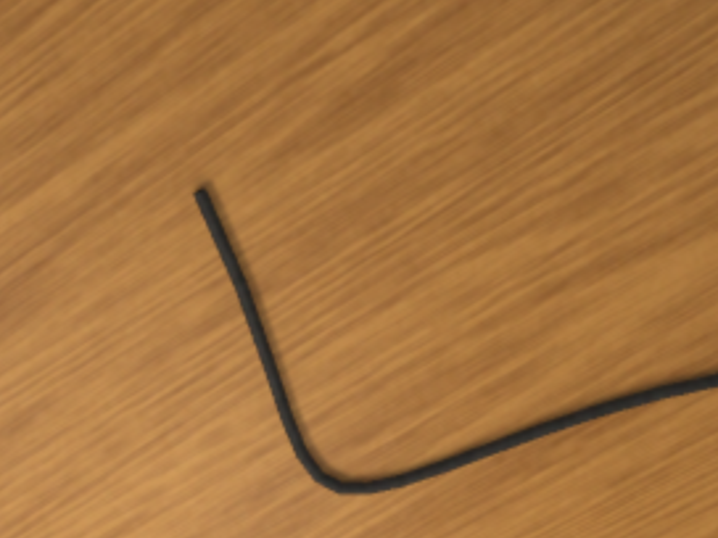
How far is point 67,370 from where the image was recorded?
0.377m

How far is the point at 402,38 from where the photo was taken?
1.134 feet

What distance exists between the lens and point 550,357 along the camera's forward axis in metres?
0.377

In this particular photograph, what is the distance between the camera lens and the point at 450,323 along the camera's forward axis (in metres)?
0.373

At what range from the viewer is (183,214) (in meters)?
0.361

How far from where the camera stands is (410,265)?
36.7cm

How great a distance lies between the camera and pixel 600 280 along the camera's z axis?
0.369 metres

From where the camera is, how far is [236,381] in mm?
379

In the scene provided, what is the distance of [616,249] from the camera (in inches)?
14.41
